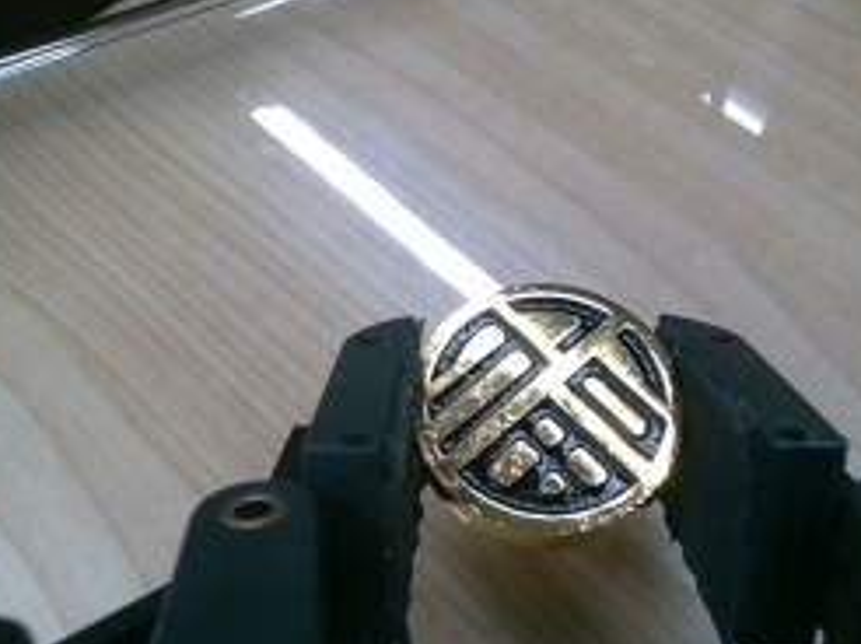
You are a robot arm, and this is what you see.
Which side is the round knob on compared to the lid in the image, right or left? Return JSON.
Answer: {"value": "left"}
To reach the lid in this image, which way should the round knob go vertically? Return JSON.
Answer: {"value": "up"}
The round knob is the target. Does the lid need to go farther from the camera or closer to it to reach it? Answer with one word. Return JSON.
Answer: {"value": "closer"}
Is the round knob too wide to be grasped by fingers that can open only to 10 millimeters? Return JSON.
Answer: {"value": true}
